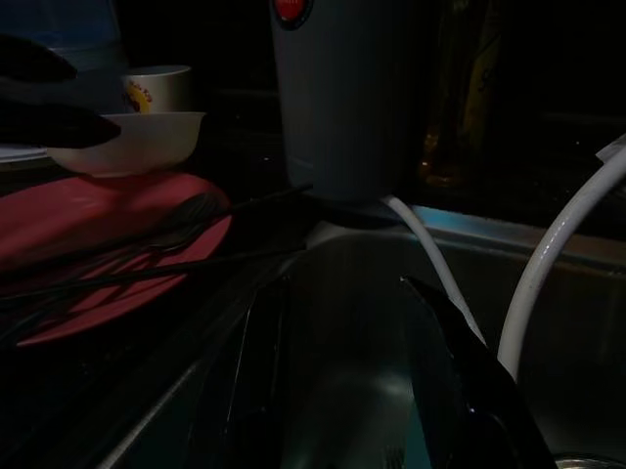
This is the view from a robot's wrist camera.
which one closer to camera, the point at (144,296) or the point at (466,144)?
point at (144,296)
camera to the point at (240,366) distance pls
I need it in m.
0.074
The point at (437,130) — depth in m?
0.332
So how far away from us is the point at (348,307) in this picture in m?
0.364
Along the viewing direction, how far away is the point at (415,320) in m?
0.096
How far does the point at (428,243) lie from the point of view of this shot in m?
0.326
